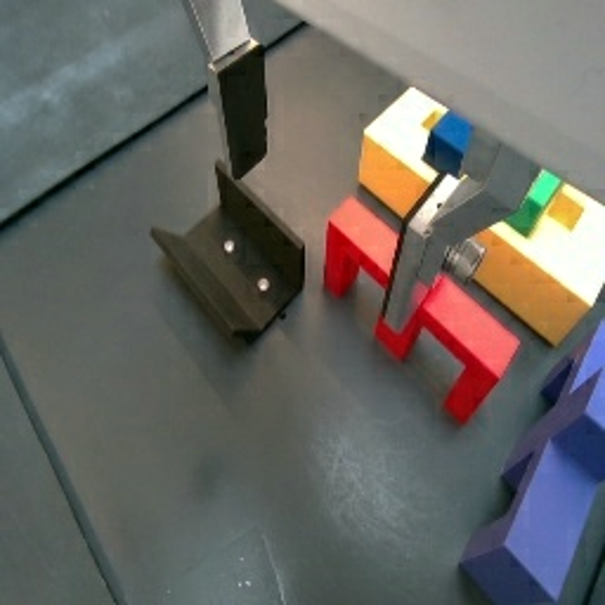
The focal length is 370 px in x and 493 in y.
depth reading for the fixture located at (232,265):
36.3cm.
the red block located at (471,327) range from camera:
26.3cm.
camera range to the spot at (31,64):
40.0cm.
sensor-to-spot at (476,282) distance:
36.3cm.
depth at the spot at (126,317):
34.5cm.
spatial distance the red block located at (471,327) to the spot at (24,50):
49.1cm.
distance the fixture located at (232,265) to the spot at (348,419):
15.7cm.
